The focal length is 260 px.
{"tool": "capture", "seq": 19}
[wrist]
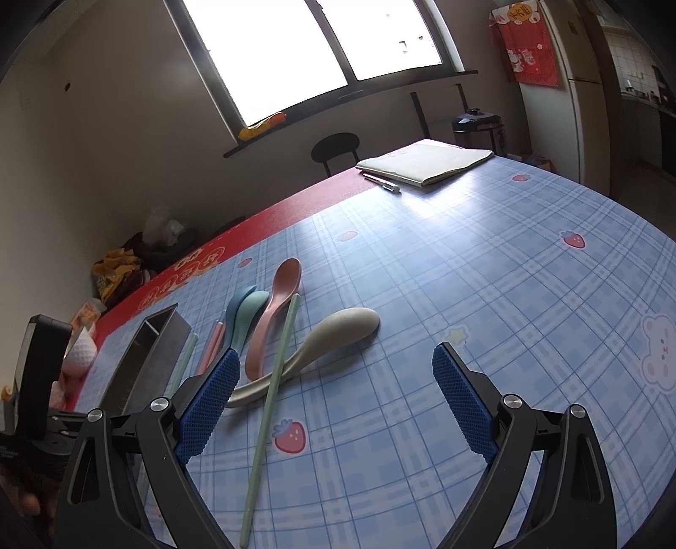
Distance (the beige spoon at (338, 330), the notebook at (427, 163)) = 37 centimeters
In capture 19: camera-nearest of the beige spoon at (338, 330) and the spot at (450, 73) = The beige spoon at (338, 330)
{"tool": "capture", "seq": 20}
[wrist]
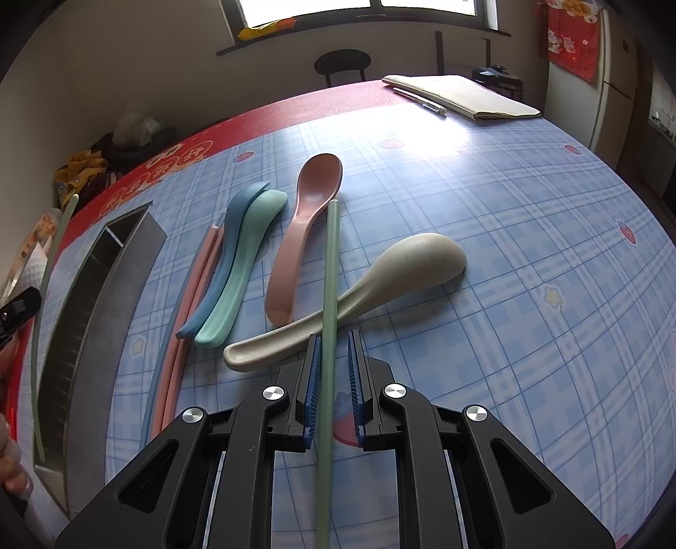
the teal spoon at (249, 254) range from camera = 17 centimeters
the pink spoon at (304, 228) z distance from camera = 16 centimeters
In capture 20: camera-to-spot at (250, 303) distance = 16 centimeters
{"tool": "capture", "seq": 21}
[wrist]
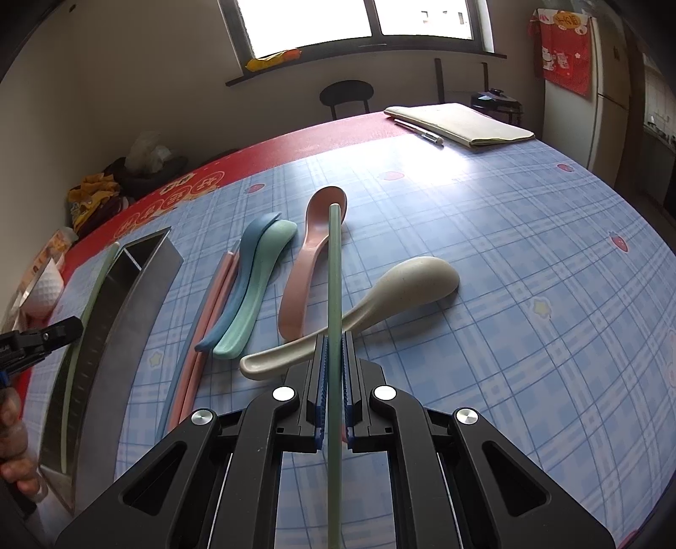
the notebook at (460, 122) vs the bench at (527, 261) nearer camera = The bench
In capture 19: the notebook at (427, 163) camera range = 42 centimeters
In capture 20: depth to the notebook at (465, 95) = 30 centimeters
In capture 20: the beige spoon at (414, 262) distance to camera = 13 centimeters
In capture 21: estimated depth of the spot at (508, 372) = 11 centimeters
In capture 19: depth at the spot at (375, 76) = 114 centimeters
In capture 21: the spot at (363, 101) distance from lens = 98 centimeters
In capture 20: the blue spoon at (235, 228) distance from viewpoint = 18 centimeters
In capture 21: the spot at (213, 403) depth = 14 centimeters
